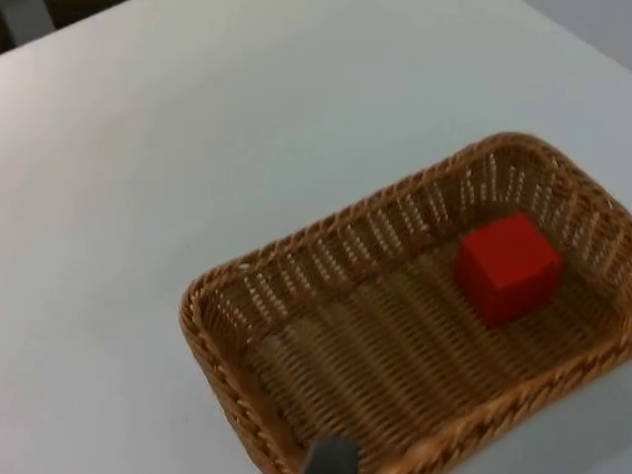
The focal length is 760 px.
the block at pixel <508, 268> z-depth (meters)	0.49
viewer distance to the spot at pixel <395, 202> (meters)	0.53
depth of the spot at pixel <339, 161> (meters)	0.65
